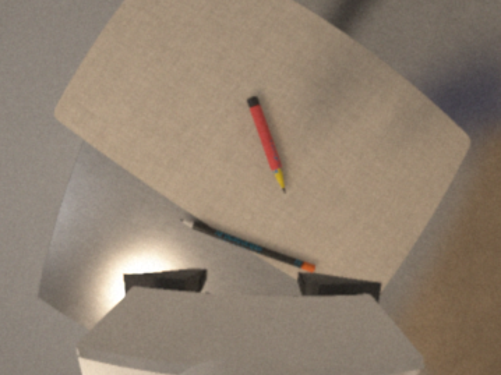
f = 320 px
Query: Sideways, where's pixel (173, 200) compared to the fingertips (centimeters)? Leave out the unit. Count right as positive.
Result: -7.1
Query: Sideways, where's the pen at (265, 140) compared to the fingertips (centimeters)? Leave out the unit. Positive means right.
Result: 1.0
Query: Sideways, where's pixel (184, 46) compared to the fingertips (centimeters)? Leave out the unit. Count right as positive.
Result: -6.2
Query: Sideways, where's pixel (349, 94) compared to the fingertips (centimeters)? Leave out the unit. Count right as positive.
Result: 8.6
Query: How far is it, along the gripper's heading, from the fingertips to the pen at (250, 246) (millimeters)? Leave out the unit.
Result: 99
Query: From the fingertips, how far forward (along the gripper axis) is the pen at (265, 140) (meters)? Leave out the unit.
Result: 0.094
